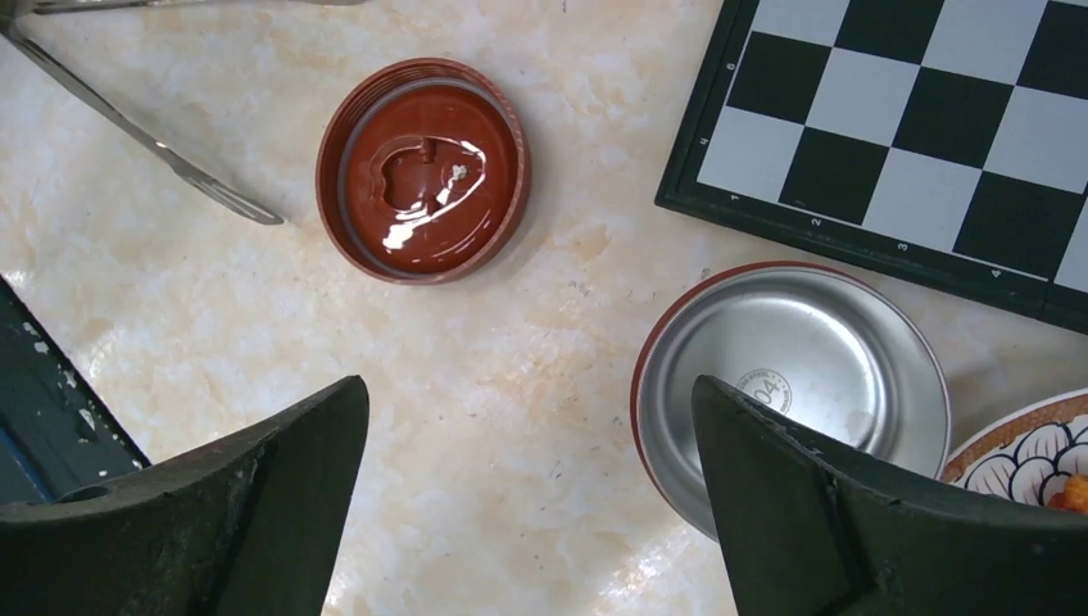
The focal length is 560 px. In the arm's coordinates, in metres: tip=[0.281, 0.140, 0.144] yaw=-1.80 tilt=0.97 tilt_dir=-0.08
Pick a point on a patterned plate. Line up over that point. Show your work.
Patterned plate: pixel (1014, 462)
Spot straight below the gripper: (590, 374)
Offset right in the image ≈ 0.173 m
Offset up in the image ≈ -0.033 m
Image right, in the arm's axes = (cos(yaw), sin(yaw)) = (cos(-1.80), sin(-1.80)) = (-0.227, -0.974)
Image up, in the arm's axes = (-sin(yaw), cos(yaw)) = (0.974, -0.227)
Move = offset right * image right + offset up * image up = 0.173 * (-0.227, -0.974) + (-0.033) * (0.974, -0.227) = (-0.071, -0.161) m
Target = tip + move = (0.281, 0.140) + (-0.071, -0.161) = (0.210, -0.021) m
Length of the move = sqrt((-0.071)^2 + (-0.161)^2) = 0.176 m
Already lined up (within 0.02 m)? 0.176 >= 0.02, so no
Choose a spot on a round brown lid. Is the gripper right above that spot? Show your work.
Round brown lid: pixel (425, 150)
Spot straight below the gripper: (590, 374)
Offset right in the image ≈ -0.086 m
Offset up in the image ≈ 0.118 m
Image right, in the arm's axes = (cos(yaw), sin(yaw)) = (cos(-1.80), sin(-1.80)) = (-0.227, -0.974)
Image up, in the arm's axes = (-sin(yaw), cos(yaw)) = (0.974, -0.227)
Move = offset right * image right + offset up * image up = -0.086 * (-0.227, -0.974) + 0.118 * (0.974, -0.227) = (0.134, 0.057) m
Target = tip + move = (0.281, 0.140) + (0.134, 0.057) = (0.415, 0.197) m
Length of the move = sqrt(0.134^2 + 0.057^2) = 0.146 m
Lined up (within 0.02 m)? 0.146 >= 0.02, so no
